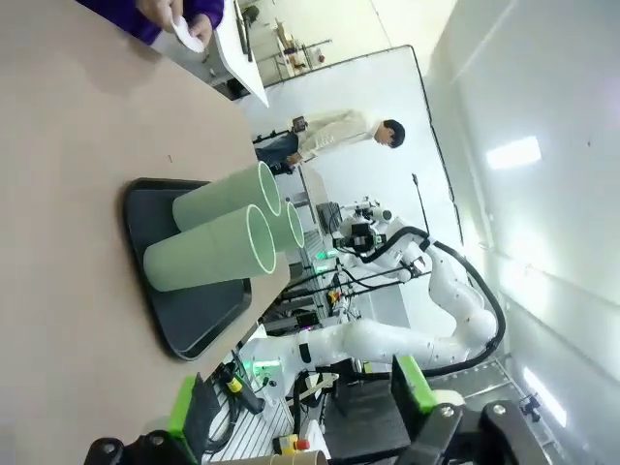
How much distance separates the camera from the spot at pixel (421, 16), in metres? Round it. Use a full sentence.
The camera is separated from the spot at pixel (421, 16) by 3.55 m.
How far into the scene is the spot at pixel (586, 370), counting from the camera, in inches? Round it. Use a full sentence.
From the viewpoint of this photo, the spot at pixel (586, 370) is 89 in away.
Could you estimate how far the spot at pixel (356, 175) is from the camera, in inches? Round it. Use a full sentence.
The spot at pixel (356, 175) sits 117 in from the camera.
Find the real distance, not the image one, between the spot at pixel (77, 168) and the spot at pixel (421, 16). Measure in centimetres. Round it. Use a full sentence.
Measured point to point, the spot at pixel (77, 168) and the spot at pixel (421, 16) are 450 cm apart.
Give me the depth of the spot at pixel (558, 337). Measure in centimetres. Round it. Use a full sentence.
The z-distance from the camera to the spot at pixel (558, 337) is 269 cm.
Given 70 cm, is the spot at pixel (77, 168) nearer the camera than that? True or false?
True
